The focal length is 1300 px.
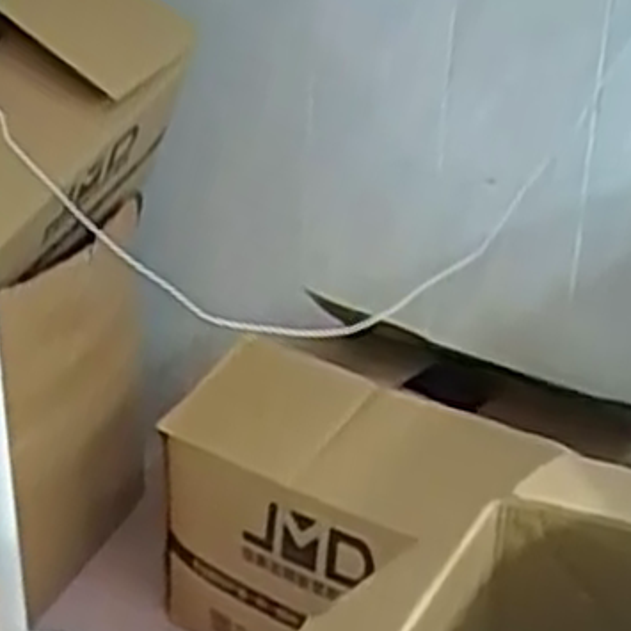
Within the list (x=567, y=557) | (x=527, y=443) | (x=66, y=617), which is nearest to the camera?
(x=567, y=557)

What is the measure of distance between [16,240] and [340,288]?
476 millimetres

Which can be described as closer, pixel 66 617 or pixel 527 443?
pixel 527 443

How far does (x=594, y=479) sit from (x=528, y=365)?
658 mm

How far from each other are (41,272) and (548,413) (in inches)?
27.58

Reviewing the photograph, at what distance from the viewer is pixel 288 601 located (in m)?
1.60

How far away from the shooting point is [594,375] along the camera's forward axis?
1.74m

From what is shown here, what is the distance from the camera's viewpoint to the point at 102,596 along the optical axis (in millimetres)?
2136

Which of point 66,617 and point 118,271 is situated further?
point 66,617

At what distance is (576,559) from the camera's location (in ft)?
3.09

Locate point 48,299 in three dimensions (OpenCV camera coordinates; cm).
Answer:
(-34.0, -2.0, 163.8)

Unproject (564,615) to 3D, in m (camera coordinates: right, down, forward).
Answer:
(0.180, 0.219, 0.964)

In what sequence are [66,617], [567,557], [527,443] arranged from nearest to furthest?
[567,557]
[527,443]
[66,617]

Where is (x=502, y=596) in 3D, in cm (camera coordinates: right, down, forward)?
(13.7, 20.8, 97.9)

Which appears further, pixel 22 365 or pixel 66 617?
pixel 66 617

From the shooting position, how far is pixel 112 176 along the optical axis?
1731 millimetres

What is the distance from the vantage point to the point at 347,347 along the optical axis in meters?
1.72

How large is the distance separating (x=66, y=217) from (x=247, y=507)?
0.42 meters

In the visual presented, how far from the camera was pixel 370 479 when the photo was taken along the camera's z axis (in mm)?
1791

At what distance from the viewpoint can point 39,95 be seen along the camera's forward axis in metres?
1.60

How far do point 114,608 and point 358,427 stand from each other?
0.60 m

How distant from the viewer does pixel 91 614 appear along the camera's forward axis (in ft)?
6.94

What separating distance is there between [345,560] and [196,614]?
0.955ft
